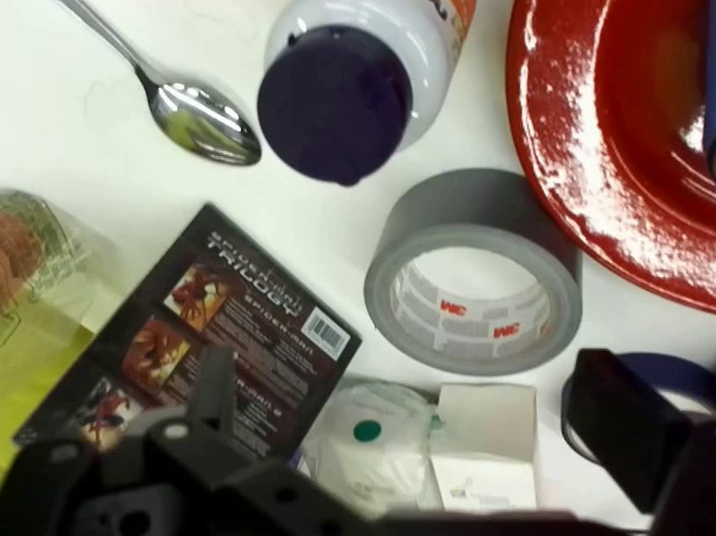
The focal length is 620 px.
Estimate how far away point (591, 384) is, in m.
0.150
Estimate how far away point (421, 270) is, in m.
0.353
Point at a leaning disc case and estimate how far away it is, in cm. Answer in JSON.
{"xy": [232, 334], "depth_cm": 37.0}
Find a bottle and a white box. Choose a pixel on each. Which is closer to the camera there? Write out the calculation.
Bottle: at (370, 84), depth ≈ 17.6 cm
White box: at (485, 445), depth ≈ 36.8 cm
Compare the depths: 17.6 < 36.8
Answer: bottle
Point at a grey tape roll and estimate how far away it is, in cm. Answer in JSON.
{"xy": [474, 286], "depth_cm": 34.9}
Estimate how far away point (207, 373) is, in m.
0.138
